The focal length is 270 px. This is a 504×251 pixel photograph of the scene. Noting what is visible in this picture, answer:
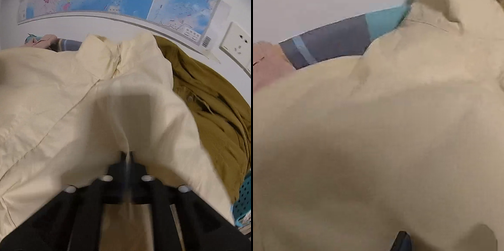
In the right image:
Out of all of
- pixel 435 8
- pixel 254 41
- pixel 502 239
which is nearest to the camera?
pixel 502 239

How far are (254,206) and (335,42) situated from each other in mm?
231

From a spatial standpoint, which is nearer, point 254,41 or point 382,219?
point 382,219

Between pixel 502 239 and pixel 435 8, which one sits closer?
pixel 502 239

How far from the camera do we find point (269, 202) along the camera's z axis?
15.8 centimetres

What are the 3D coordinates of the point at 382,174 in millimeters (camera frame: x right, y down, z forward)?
(2, 27, 150)

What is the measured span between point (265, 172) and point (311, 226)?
52mm

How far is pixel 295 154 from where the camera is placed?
169mm

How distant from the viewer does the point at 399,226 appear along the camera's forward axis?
0.431 feet

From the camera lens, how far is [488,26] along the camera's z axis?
9.54 inches

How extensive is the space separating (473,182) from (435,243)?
4.0cm

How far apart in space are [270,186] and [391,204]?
0.083m

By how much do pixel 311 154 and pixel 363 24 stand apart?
218 mm

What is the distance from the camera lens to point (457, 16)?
0.778 ft

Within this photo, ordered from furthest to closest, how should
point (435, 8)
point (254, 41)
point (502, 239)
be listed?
1. point (254, 41)
2. point (435, 8)
3. point (502, 239)

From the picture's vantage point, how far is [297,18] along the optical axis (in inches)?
12.44

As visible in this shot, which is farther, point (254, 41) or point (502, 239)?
point (254, 41)

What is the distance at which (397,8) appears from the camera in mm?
327

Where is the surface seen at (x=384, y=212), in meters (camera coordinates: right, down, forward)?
(0.002, 0.046, 0.138)

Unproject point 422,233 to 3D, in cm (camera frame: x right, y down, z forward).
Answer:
(2.1, 5.4, 12.6)

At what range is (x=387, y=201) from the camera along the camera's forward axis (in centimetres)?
14.1

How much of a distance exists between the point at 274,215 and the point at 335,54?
23.1 cm

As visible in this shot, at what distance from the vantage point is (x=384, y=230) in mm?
132
